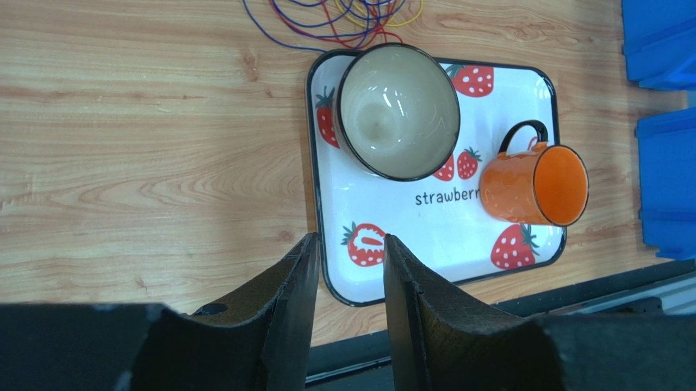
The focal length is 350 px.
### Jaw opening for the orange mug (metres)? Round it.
0.11m

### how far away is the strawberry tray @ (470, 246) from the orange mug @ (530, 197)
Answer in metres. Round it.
0.10m

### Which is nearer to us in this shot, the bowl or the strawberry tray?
the bowl

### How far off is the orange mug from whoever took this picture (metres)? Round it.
0.37m

